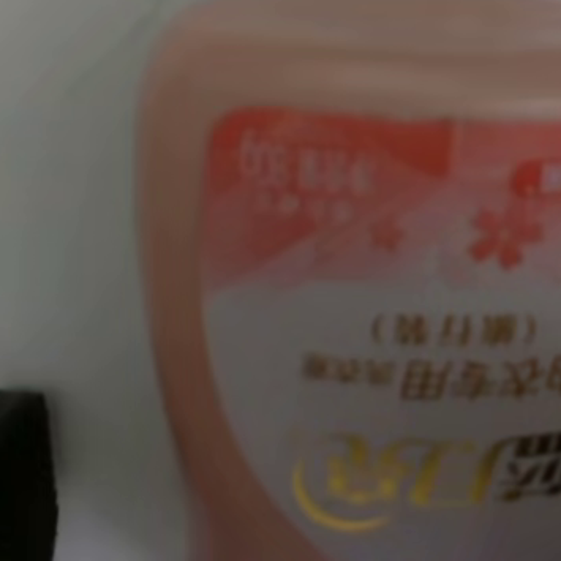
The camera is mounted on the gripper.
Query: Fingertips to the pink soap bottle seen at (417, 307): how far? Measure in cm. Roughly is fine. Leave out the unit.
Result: 4
